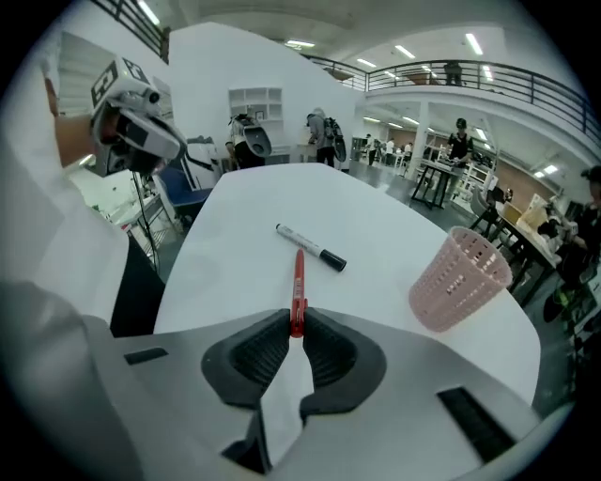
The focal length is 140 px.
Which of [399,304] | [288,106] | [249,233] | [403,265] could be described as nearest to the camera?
[399,304]

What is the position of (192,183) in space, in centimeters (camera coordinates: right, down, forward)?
(-138.0, -70.6, 155.5)

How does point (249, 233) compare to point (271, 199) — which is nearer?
point (249, 233)

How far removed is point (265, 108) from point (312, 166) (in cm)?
253.7

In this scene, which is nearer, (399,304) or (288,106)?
(399,304)

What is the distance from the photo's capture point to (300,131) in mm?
2643

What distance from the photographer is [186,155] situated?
1.338 m

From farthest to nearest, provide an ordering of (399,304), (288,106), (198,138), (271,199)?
(288,106) > (198,138) > (271,199) > (399,304)

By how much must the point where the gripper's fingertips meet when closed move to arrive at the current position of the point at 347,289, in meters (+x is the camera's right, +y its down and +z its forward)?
(0.074, 0.018, 0.073)

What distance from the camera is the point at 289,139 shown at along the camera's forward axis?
264.3 centimetres

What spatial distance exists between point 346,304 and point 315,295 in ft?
0.139

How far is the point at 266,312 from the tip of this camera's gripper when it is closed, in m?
0.071

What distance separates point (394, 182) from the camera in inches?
123.91

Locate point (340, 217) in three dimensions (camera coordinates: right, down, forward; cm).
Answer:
(9.9, -4.6, 32.2)

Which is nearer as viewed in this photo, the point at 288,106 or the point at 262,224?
the point at 262,224

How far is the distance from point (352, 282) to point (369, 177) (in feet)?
13.268

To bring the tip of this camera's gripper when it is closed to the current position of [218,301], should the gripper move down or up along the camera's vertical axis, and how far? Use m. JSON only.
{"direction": "down", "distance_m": 0.032}

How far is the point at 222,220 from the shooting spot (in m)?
0.324

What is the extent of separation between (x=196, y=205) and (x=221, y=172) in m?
0.964

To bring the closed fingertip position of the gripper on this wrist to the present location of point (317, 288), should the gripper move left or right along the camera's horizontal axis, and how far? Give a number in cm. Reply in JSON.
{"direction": "right", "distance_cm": 3.4}

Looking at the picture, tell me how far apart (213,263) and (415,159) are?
4975 millimetres

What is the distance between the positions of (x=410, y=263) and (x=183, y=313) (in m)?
0.359

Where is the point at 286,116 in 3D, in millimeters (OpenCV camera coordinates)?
(-223, -2421, 2351)

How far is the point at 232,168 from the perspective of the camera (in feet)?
7.334

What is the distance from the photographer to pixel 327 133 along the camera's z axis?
90.57 inches

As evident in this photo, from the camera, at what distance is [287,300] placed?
171 mm

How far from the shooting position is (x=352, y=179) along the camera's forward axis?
0.561 meters
